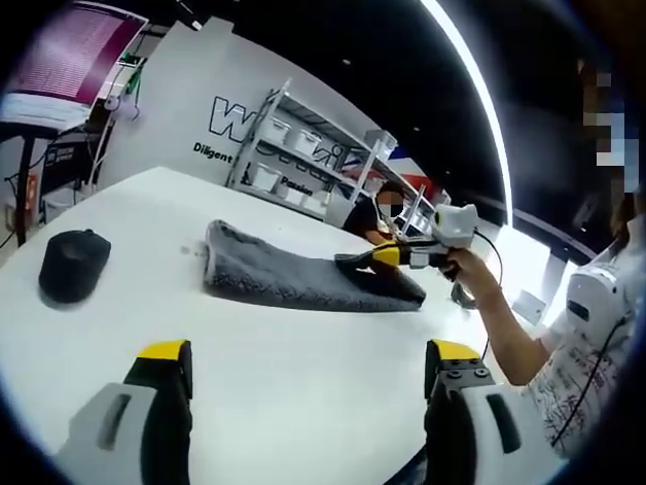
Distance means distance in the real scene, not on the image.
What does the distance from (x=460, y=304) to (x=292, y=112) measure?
2.900 m

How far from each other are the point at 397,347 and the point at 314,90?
11.252ft

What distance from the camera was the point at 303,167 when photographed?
9.742ft

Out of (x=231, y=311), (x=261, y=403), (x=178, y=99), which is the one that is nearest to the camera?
(x=261, y=403)

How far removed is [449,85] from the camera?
6.505ft

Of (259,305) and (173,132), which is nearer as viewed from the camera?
(259,305)

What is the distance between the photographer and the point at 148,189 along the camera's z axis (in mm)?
408

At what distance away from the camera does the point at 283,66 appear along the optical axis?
2.252 m

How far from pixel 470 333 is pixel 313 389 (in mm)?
553

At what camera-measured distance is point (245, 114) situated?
2.241 metres

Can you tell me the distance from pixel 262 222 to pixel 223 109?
2.319 metres

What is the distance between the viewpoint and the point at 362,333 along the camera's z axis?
0.897 ft

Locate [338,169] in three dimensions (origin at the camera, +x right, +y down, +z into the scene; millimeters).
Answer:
(266, -1203, 3432)

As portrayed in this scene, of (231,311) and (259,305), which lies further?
(259,305)

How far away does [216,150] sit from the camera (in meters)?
2.216

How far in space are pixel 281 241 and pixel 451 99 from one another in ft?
10.913

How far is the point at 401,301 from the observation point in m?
0.412

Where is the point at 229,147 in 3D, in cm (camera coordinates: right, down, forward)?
(-113.3, -116.3, 230.1)

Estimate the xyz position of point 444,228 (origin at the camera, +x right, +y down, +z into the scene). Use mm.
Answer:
(215, -26, 339)

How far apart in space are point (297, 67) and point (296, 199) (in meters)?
2.025

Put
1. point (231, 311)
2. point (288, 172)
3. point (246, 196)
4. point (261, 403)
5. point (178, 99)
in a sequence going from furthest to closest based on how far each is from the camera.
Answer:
point (288, 172)
point (178, 99)
point (246, 196)
point (231, 311)
point (261, 403)

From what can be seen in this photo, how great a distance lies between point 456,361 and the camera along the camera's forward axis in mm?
78

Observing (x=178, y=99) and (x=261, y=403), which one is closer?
(x=261, y=403)
